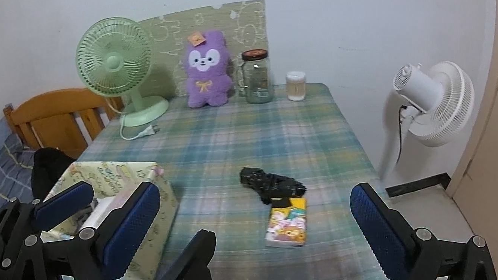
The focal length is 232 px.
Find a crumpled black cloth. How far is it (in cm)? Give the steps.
Location: (271, 185)
Endpoints: (239, 180), (298, 197)
Apparent span = √((298 − 239)² + (197 − 180)²) = 61 px
Physical span ≈ 9.6 cm
Distance from the camera = focal length × physical span ÷ apparent span = 232 × 9.6 ÷ 61 = 36.5 cm
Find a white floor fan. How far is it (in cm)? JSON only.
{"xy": [430, 102], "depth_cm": 55.1}
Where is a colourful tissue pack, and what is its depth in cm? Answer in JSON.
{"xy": [288, 222], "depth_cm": 28.7}
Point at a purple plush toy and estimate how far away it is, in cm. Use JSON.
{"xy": [206, 70], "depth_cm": 62.4}
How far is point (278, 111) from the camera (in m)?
0.598
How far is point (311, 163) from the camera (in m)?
0.417
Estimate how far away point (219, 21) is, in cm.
64.8
